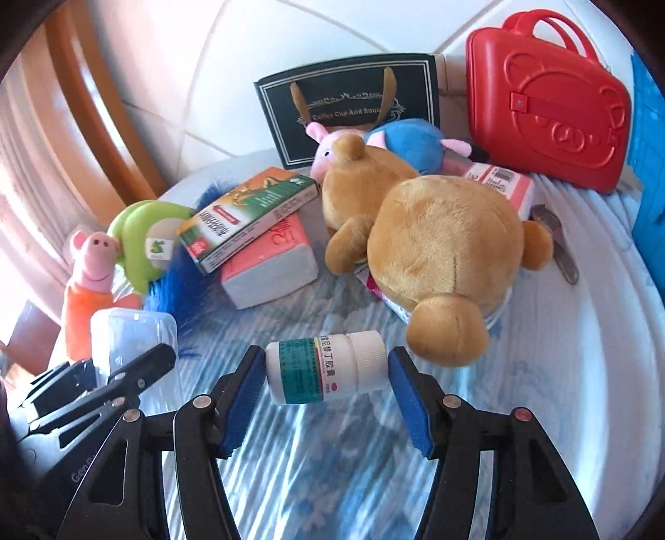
| larger camera distance the point at (418, 263) or the point at (517, 131) | point at (517, 131) |
| sensor-to-point at (252, 433) distance (millimeters) | 155 |
| the point at (235, 177) camera range (millimeters) | 454 |
